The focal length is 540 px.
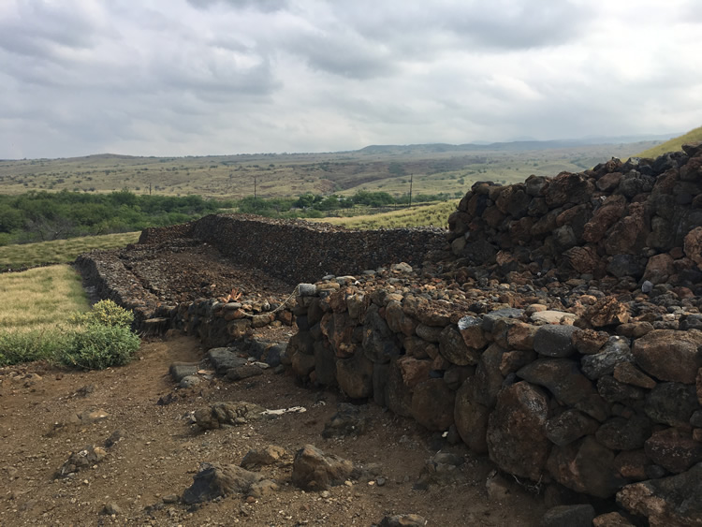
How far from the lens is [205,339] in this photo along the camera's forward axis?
10.7 m

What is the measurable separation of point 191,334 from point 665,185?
9.32m

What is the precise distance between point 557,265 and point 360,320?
13.0 feet

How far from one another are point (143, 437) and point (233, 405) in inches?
43.8

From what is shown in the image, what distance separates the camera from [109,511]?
4820mm

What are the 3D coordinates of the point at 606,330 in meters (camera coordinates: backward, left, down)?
(-4.49, -2.14, 0.56)

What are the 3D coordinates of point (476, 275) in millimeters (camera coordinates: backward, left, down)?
(-9500, -2232, 216)

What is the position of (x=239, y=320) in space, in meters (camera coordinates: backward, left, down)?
(-10.17, 2.12, 1.08)

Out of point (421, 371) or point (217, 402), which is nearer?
point (421, 371)

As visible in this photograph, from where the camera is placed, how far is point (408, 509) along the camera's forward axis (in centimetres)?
442

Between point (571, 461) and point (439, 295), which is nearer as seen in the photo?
point (571, 461)

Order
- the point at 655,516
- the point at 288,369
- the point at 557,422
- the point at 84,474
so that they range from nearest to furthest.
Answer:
the point at 655,516
the point at 557,422
the point at 84,474
the point at 288,369

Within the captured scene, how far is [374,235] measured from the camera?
55.3 feet

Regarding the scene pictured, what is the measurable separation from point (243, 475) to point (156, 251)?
79.4 ft

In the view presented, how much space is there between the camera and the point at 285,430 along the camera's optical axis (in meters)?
6.41

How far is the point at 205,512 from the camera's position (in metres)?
4.56

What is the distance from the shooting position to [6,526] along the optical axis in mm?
4840

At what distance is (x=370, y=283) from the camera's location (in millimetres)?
8711

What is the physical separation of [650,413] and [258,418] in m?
4.56

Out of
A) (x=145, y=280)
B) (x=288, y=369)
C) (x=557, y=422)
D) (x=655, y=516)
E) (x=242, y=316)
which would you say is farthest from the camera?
(x=145, y=280)

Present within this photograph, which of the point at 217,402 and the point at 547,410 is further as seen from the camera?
the point at 217,402

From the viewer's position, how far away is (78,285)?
24.2m

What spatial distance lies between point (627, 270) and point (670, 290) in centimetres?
129
